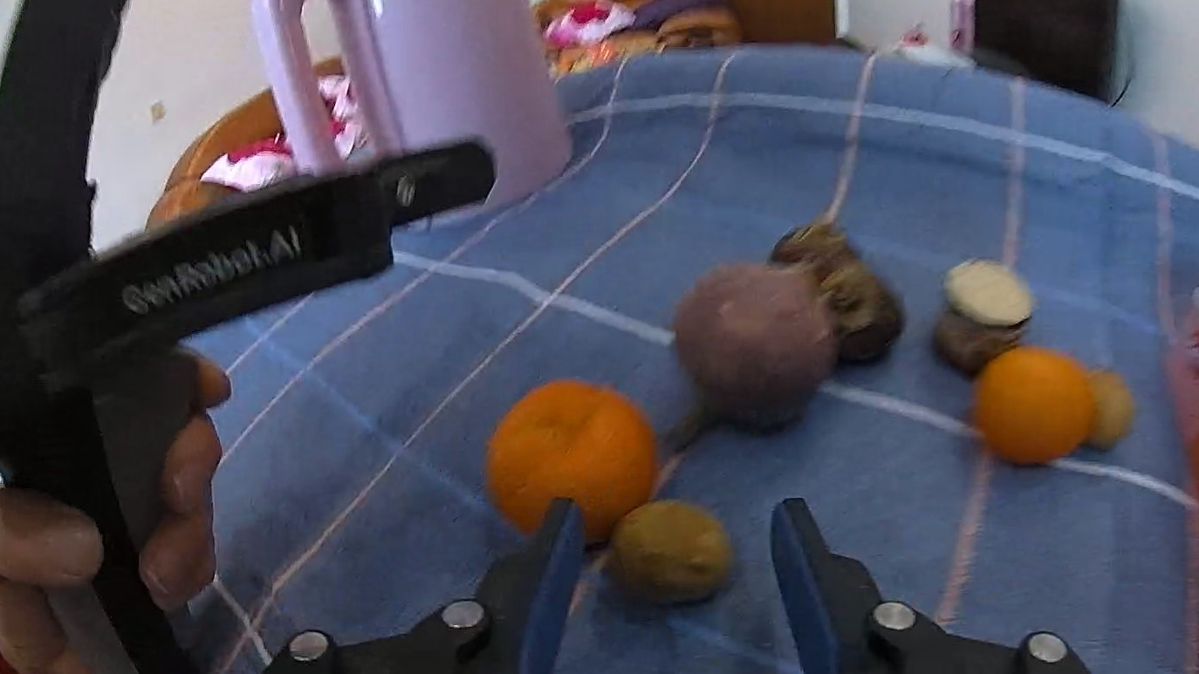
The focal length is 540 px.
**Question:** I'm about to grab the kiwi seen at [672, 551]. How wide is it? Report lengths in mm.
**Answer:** About 30 millimetres

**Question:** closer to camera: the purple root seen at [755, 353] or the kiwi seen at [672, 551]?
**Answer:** The kiwi

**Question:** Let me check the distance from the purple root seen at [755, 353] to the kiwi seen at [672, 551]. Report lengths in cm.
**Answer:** About 5.5 centimetres

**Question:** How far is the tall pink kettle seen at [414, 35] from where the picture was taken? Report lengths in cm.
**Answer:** About 23.0 centimetres

